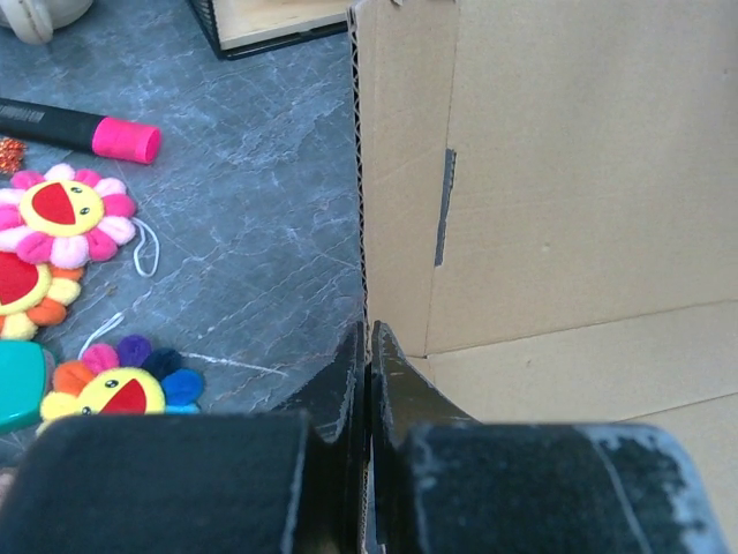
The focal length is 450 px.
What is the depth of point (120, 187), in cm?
27.4
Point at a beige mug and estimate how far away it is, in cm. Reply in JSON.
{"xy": [35, 20], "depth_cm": 25.8}
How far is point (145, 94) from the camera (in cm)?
31.2
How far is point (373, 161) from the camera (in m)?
0.16
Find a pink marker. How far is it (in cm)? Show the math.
Location: (104, 135)
Edge pixels: (74, 149), (82, 112)
Apparent span = √((82 − 74)² + (149 − 112)²) = 38 px
Actual span ≈ 2.4 cm
Distance = focal length × actual span ÷ apparent span = 450 × 2.4 ÷ 38 = 28.4 cm
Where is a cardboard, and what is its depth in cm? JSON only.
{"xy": [547, 144], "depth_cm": 20.5}
